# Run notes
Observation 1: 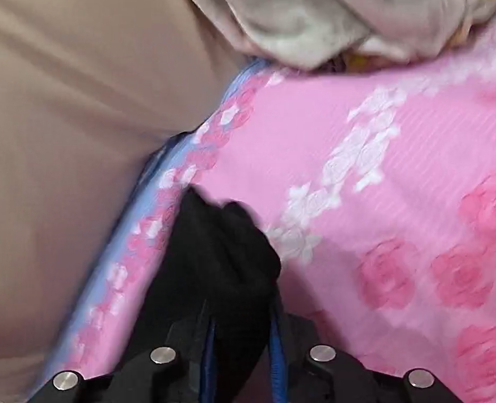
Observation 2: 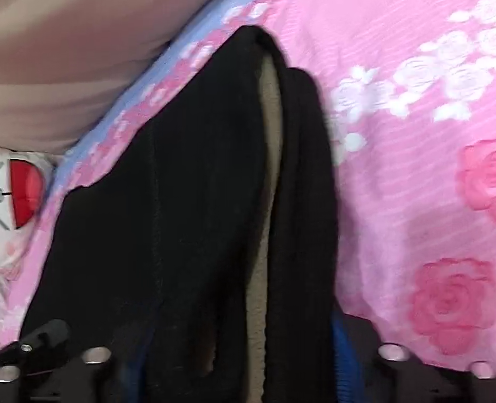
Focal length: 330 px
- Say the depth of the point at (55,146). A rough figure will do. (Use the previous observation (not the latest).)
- 409 mm
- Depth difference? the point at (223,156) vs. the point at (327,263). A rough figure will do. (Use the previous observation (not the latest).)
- 197 mm
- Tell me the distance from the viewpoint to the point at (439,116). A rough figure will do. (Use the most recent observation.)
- 124 mm
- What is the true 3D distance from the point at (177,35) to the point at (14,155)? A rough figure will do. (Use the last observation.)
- 577 mm
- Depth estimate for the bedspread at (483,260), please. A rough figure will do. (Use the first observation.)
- 105 mm
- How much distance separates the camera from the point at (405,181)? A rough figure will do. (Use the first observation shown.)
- 162 mm
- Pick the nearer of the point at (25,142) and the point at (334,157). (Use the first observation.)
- the point at (334,157)
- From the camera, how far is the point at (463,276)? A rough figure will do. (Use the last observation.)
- 90 mm
